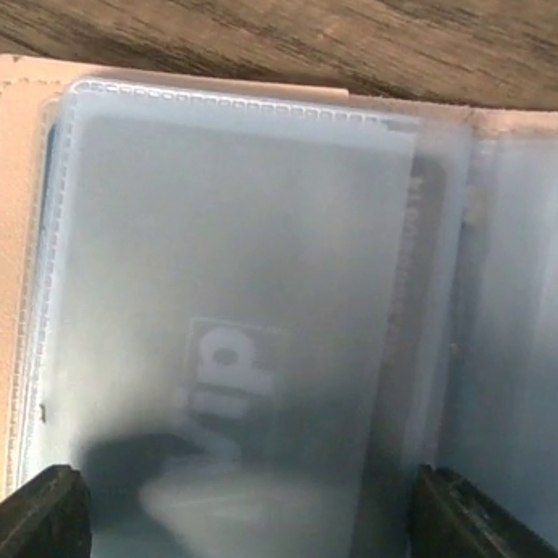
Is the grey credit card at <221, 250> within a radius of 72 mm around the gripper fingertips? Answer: yes
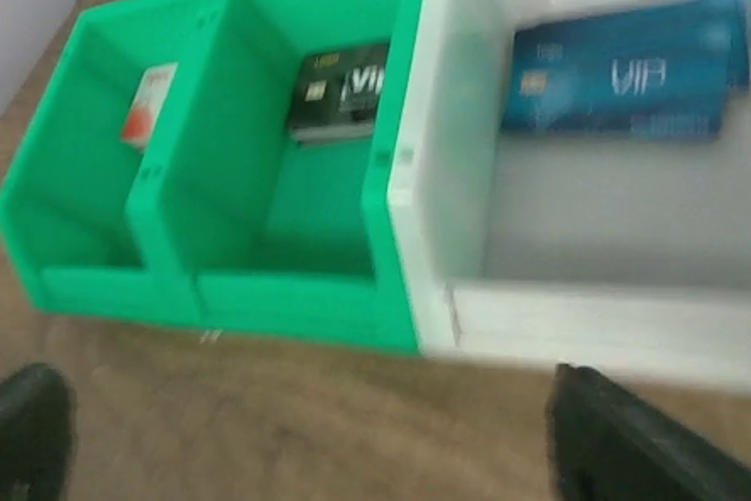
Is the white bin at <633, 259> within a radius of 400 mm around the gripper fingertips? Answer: yes
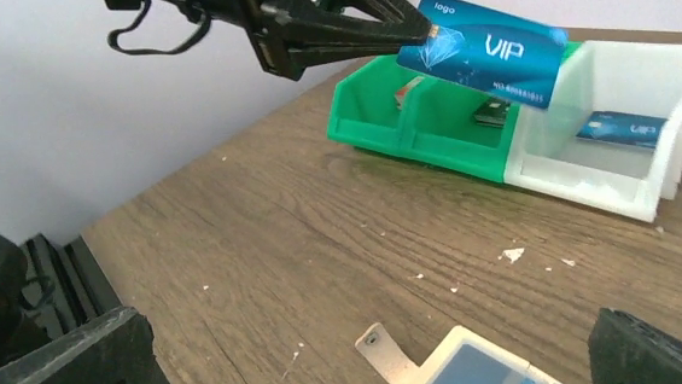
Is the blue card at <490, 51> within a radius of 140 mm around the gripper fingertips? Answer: no
